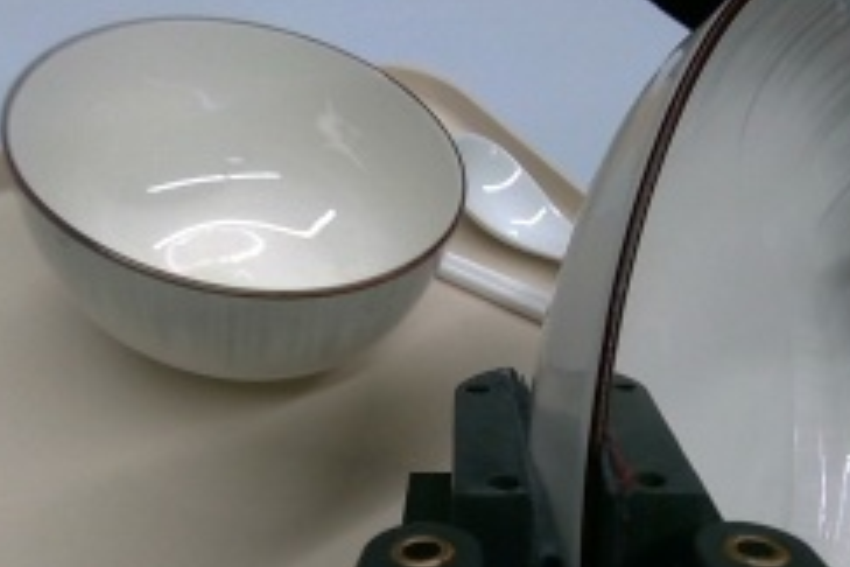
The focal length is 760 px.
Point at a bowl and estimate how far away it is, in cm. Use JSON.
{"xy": [239, 169], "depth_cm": 24.9}
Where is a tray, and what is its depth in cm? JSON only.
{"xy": [33, 509], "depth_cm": 18.9}
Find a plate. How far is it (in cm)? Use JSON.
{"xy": [750, 299], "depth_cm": 18.3}
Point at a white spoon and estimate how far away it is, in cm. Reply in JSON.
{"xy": [512, 211], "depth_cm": 29.7}
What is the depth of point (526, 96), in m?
0.383
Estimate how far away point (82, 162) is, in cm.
21.1
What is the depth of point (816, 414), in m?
0.198
